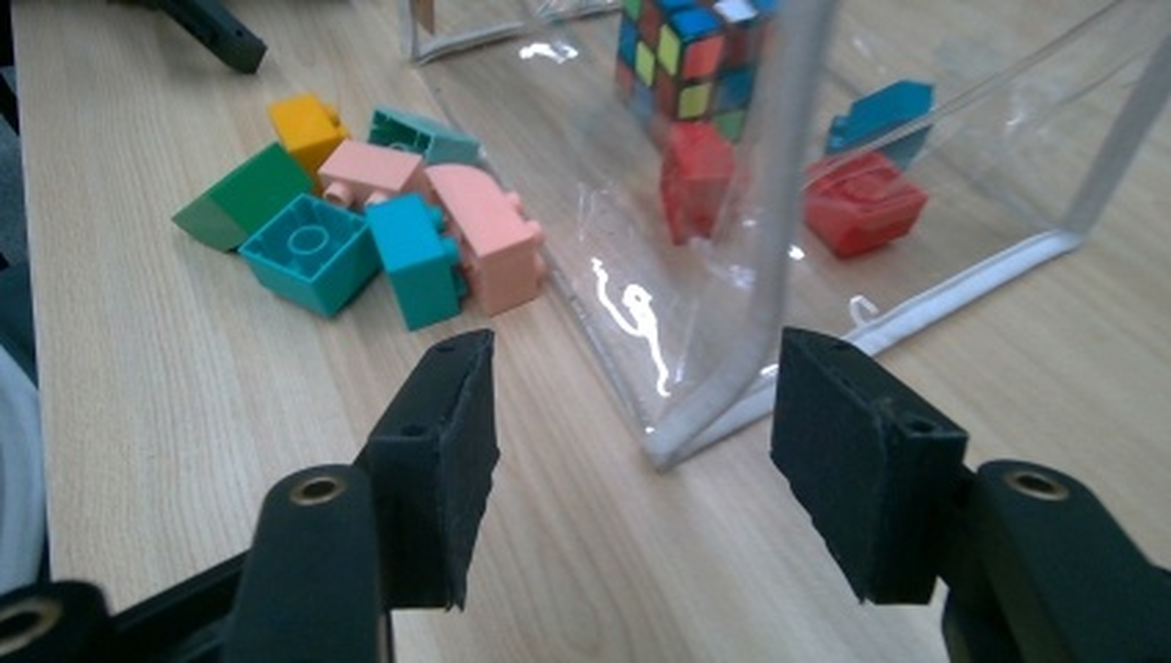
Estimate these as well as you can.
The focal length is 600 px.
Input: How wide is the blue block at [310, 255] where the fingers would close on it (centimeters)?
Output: Roughly 3.8 cm.
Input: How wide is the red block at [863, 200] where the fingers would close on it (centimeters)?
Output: Roughly 3.9 cm.
